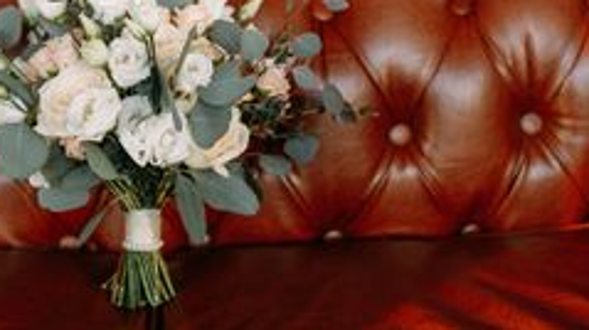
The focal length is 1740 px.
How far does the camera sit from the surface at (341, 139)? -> Its depth is about 1.65 m.
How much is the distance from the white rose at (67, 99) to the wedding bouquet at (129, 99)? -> They're about 0.05 m apart.
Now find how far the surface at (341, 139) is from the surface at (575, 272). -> Approximately 0.25 m.
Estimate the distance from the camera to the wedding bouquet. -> I'd say 1.42 m.
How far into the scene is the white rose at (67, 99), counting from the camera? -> About 1.41 m.
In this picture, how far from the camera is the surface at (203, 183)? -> Roughly 1.48 m.
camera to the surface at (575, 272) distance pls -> Close to 1.53 m.
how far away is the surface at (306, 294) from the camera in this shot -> Maybe 1.52 m.
